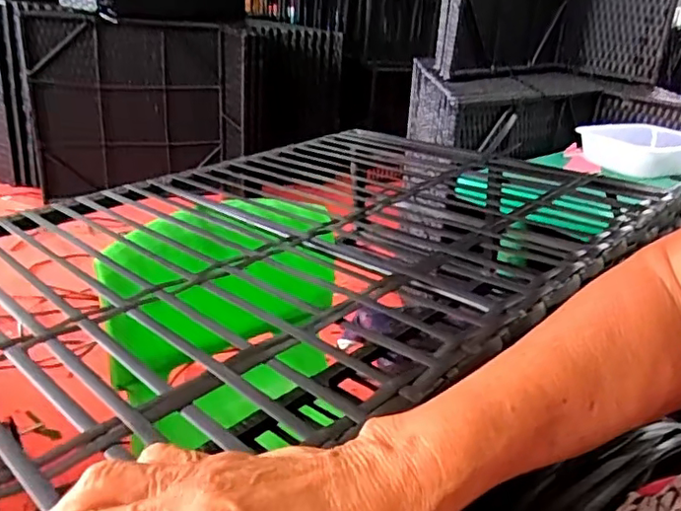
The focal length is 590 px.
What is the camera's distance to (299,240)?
0.52 meters

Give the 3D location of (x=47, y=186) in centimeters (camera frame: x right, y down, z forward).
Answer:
(-101.9, -24.1, 215.5)

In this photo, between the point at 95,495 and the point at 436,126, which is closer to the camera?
the point at 95,495

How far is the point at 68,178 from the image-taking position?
208.6cm

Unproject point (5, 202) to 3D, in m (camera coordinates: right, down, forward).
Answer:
(-1.087, -0.173, 2.020)

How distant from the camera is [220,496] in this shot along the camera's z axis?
0.693ft

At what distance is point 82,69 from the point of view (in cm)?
186.6

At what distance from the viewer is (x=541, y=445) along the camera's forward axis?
0.26 meters

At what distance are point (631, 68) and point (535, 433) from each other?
1.60 m

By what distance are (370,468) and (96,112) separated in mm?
1970

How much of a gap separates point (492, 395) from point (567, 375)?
4.1 centimetres

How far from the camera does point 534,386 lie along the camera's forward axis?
0.872ft

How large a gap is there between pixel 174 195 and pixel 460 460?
1.814 ft

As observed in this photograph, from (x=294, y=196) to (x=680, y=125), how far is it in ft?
3.37

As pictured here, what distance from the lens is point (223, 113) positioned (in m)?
2.14

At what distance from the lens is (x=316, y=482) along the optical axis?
0.738 ft

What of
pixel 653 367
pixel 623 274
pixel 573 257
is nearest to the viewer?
pixel 653 367

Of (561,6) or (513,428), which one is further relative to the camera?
(561,6)

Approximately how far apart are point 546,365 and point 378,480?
0.341 ft

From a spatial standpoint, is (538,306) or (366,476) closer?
(366,476)

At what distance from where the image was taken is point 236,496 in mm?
212

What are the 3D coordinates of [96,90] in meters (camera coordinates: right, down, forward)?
(-0.767, -0.522, 1.927)

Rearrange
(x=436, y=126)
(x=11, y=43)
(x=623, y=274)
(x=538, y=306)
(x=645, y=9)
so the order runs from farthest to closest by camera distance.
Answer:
(x=11, y=43) > (x=645, y=9) > (x=436, y=126) > (x=538, y=306) > (x=623, y=274)
